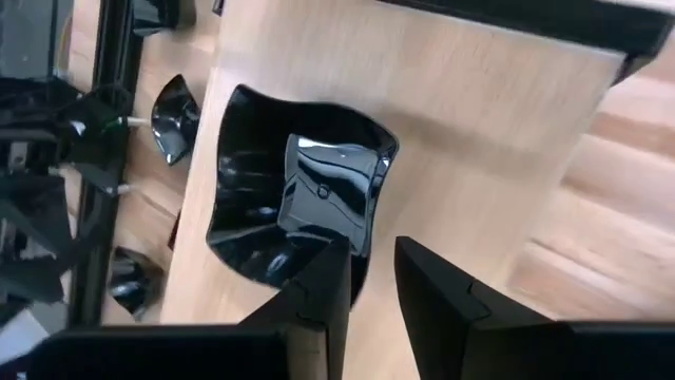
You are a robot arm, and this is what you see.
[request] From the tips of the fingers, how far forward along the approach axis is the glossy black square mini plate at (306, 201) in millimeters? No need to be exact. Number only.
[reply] 46
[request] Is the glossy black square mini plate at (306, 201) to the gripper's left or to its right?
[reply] left
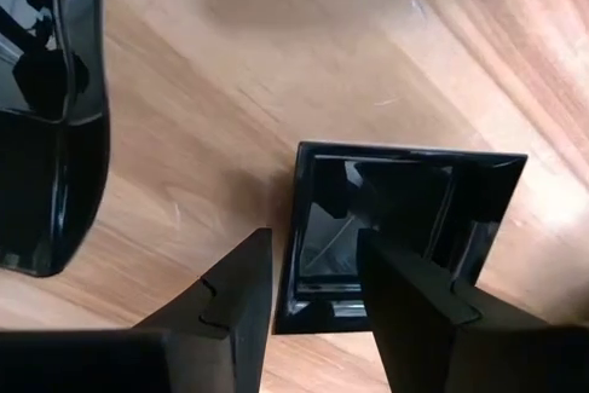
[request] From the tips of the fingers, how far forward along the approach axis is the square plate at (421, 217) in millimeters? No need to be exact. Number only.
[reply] 18
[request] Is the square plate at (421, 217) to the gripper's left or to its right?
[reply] right
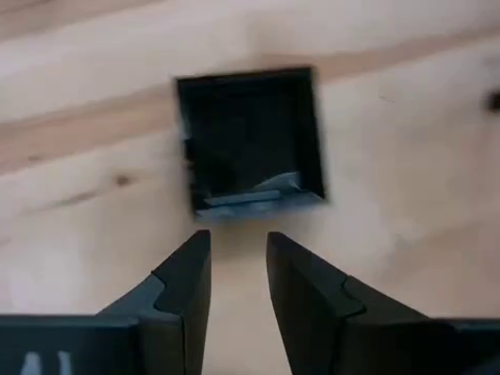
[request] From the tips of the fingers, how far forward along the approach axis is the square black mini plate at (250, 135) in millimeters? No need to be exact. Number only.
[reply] 62
